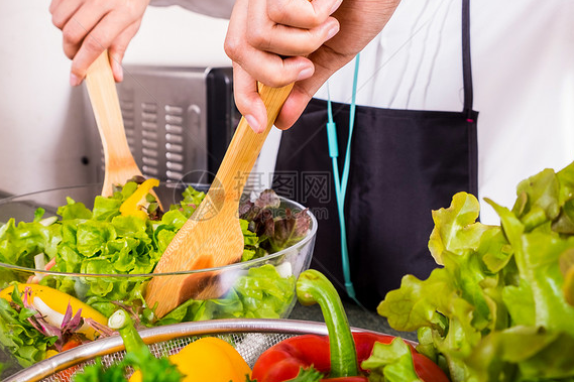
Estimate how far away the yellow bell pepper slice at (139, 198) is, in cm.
78.0
